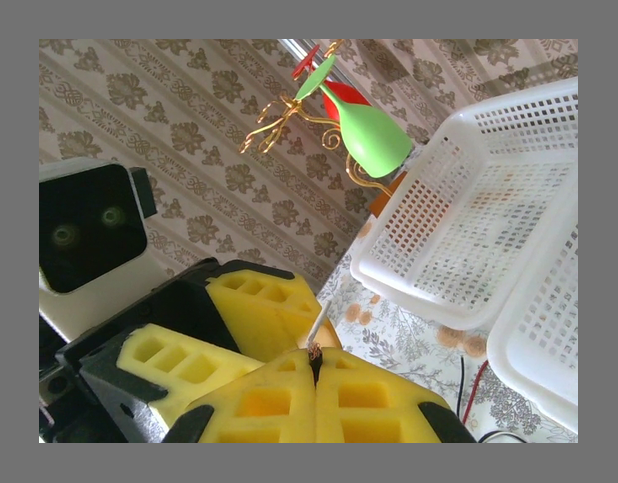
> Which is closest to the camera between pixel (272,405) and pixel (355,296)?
pixel (272,405)
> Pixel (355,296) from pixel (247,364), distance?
about 57.8 centimeters
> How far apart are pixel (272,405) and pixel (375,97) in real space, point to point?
about 81.5 centimeters
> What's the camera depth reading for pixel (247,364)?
about 9.8 centimeters
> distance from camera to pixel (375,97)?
about 77.7 centimeters
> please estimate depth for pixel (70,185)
about 11.7 centimeters
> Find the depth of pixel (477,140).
about 56.7 centimeters
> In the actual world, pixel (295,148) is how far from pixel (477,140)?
about 39.3 centimeters
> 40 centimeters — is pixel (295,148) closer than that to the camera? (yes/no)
no
